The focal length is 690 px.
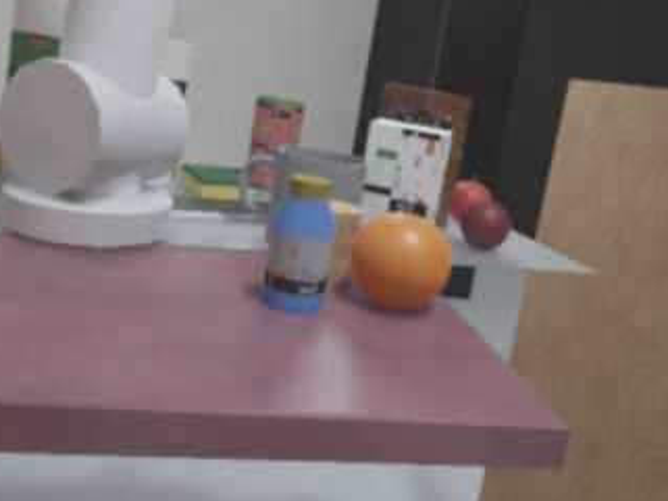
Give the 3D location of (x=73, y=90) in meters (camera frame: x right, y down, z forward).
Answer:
(-0.201, -0.125, 0.529)

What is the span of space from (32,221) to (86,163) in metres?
0.066

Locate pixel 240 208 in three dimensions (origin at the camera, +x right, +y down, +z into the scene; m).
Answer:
(-0.102, -0.047, 0.751)

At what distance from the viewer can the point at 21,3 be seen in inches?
31.88

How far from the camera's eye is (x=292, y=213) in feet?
1.598

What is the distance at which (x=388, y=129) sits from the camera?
678 mm

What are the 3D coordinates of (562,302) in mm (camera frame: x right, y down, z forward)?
(345, 76, 1048)

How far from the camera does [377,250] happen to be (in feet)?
1.701

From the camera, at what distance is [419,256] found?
51.4 cm

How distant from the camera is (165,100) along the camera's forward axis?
60.2 centimetres

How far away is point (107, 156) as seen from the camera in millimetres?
543

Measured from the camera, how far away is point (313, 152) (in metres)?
0.711

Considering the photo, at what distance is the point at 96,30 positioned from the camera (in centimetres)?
53.4

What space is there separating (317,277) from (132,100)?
218 mm
